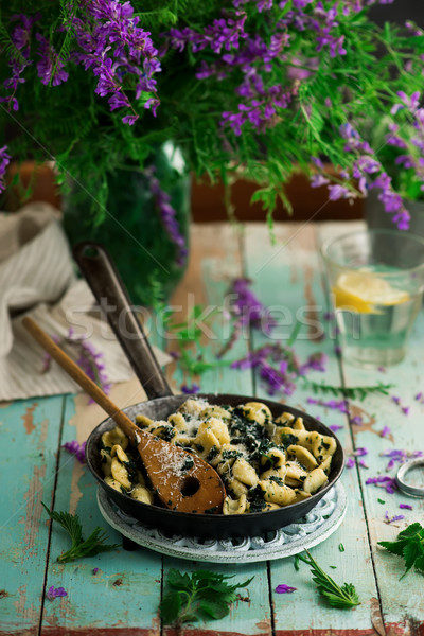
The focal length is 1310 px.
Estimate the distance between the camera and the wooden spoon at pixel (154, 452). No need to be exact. 116 centimeters
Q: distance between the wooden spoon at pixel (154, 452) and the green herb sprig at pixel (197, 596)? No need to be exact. 14 centimeters
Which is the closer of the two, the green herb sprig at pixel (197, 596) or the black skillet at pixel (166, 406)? The green herb sprig
